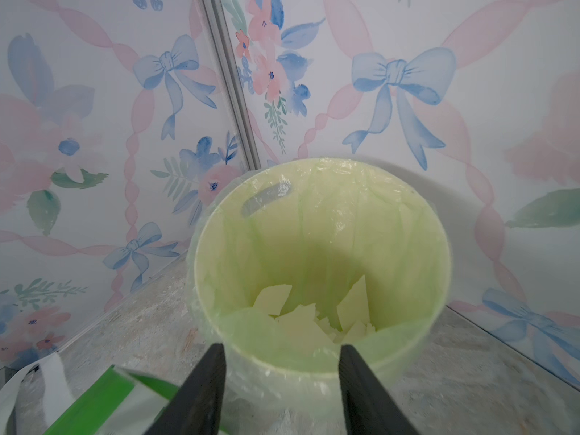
Point (98, 149) lies at roughly 0.477 metres from the camera.
Between point (448, 187) and point (337, 141), the lens is nearest to point (448, 187).
From the lens, point (421, 265) is about 0.276 metres away.
The distance separating point (337, 141) and point (290, 366) is roughly 0.402 metres.
Of the pair point (30, 25) and point (290, 366), the one farther out is point (30, 25).
Looking through the camera, point (440, 198) is about 0.397 metres away.
The distance separating point (98, 149) and point (421, 265) is roughly 0.590 metres.
